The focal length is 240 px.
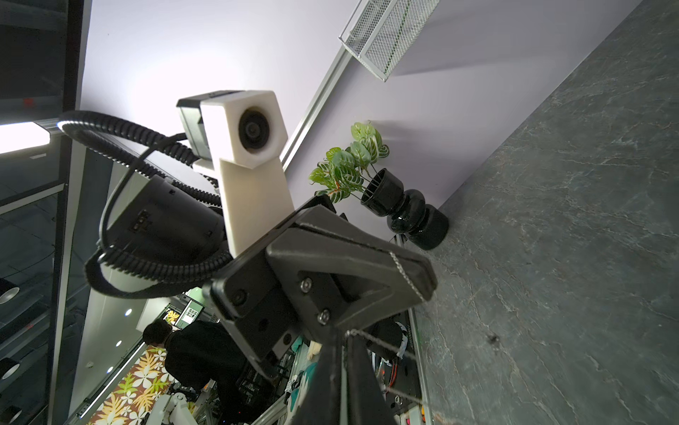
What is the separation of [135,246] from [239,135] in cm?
11.2

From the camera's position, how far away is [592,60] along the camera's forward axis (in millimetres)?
418

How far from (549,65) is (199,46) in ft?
2.511

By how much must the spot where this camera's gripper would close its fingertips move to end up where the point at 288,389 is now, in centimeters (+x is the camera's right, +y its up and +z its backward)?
(-15.7, -45.5, -60.9)

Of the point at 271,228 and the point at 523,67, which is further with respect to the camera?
the point at 523,67

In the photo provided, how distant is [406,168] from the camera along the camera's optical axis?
2.009ft

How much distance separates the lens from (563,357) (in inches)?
9.47

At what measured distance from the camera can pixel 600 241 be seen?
266mm

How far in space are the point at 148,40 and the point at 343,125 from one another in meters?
0.499

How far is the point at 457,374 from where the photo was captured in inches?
12.86

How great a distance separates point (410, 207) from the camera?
50.0 centimetres

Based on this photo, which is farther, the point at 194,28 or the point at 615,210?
the point at 194,28

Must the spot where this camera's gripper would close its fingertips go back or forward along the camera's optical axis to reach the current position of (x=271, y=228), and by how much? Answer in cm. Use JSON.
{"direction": "forward", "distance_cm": 6.1}

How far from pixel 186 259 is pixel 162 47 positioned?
0.635 meters

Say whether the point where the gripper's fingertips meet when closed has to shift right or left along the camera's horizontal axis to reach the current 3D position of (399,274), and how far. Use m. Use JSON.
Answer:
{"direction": "right", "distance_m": 0.024}

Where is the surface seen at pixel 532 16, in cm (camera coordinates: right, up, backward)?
(37.1, 34.4, -46.1)

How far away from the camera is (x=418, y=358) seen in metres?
0.399

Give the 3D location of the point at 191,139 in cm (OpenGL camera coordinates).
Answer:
(-7.9, 3.3, -12.5)

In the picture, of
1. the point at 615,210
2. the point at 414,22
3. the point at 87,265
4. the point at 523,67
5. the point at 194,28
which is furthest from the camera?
the point at 194,28

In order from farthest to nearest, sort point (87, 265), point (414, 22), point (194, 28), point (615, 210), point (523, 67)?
1. point (194, 28)
2. point (523, 67)
3. point (414, 22)
4. point (615, 210)
5. point (87, 265)

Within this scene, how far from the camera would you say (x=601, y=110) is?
1.153 feet

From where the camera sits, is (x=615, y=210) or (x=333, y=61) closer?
(x=615, y=210)

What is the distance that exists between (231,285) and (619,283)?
349 millimetres

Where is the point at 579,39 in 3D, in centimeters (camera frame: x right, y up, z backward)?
(46.7, 30.4, -46.4)

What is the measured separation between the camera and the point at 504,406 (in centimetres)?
26.1

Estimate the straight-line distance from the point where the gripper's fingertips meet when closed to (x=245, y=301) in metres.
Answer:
0.057

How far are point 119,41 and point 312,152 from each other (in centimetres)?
52.1
